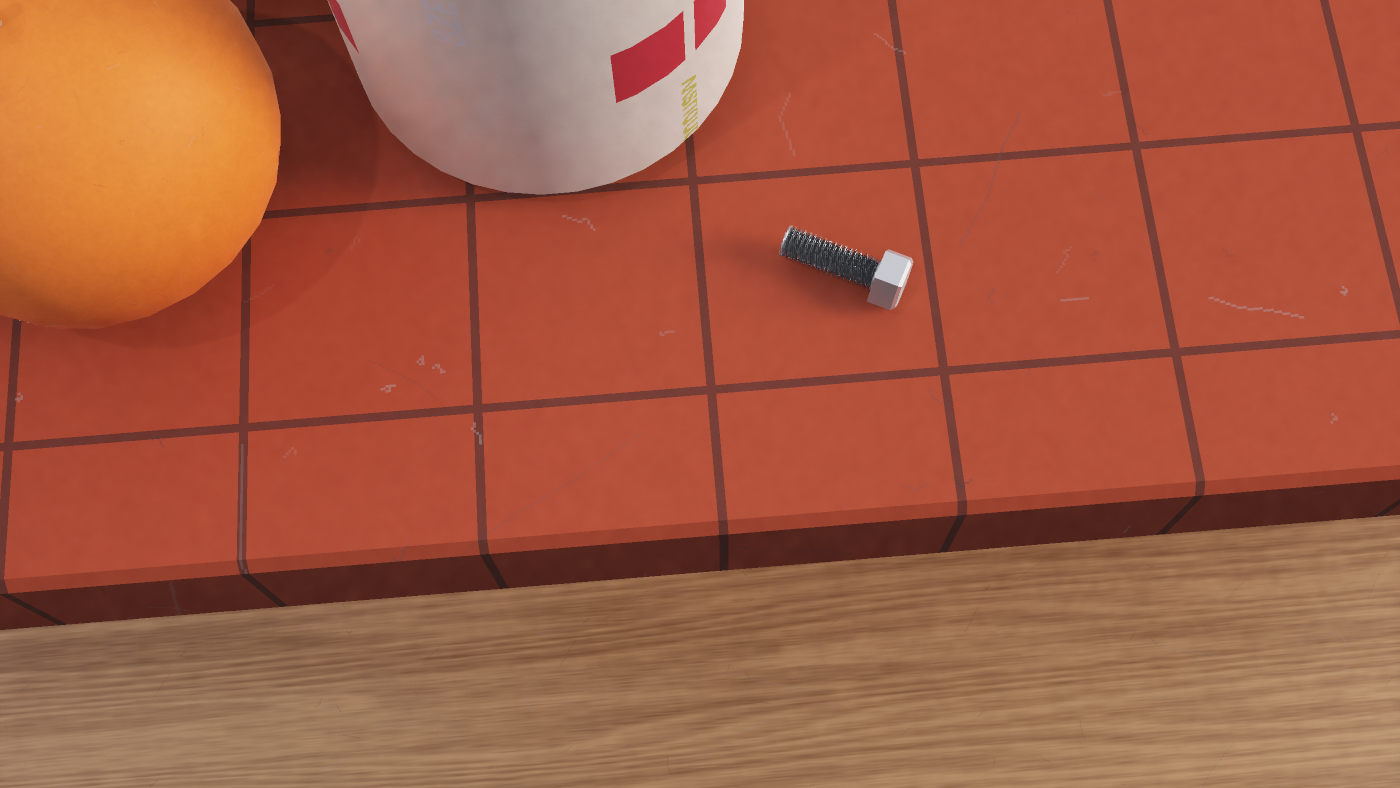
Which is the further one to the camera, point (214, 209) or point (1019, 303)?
point (1019, 303)

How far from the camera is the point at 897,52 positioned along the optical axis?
302 mm

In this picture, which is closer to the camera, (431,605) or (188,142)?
(188,142)

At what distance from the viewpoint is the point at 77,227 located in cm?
24.0

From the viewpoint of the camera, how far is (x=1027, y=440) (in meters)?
0.276

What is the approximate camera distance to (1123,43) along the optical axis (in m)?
0.302

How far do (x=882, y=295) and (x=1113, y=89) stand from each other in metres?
0.064

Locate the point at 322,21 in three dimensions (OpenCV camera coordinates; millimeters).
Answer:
(-72, -71, 306)

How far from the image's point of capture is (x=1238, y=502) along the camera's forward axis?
0.921 ft

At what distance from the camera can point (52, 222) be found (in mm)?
238

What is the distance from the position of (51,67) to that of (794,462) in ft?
0.433

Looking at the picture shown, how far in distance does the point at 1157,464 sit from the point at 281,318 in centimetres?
15.5

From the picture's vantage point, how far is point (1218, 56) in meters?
0.301

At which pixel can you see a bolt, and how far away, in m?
(851, 265), 0.280 m

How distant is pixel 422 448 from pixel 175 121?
0.226 ft

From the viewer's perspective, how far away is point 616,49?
24.8 centimetres

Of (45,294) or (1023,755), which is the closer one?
(45,294)

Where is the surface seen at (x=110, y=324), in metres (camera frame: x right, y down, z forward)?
(-0.097, -0.011, 0.264)
